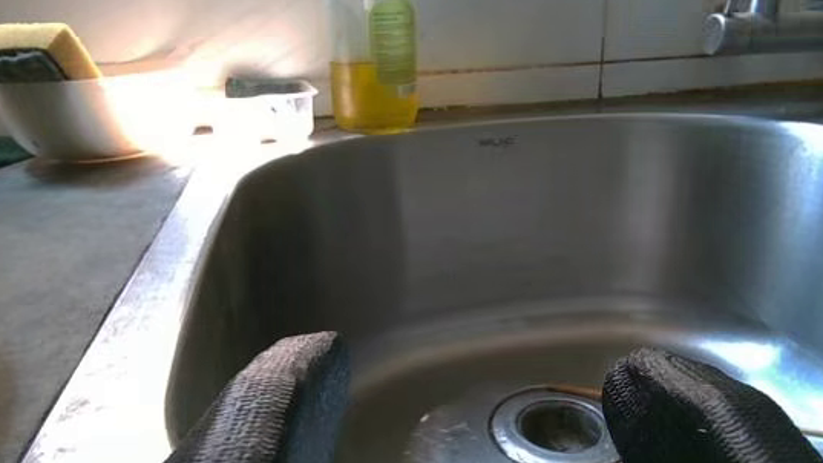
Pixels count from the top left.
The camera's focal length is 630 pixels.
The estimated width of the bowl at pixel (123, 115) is 5 cm.
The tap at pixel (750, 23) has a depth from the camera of 47 cm.
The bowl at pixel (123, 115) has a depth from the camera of 42 cm.
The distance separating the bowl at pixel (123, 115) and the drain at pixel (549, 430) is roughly 38 cm.
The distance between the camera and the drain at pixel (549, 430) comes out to 49 cm.
